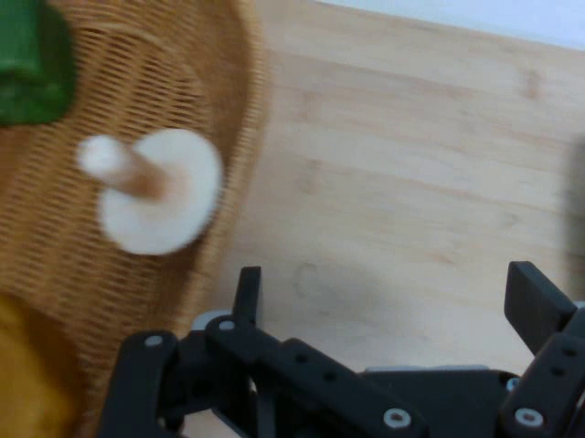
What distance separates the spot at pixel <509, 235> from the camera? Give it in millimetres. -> approximately 332 millimetres
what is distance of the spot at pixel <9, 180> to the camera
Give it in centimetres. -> approximately 35.4 centimetres
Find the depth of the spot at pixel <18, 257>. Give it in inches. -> approximately 13.3 inches
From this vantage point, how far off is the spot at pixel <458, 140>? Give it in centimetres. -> approximately 35.3 centimetres
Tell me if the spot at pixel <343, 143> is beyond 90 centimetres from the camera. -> no
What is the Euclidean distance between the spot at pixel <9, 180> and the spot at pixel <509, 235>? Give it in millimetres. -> approximately 311 millimetres
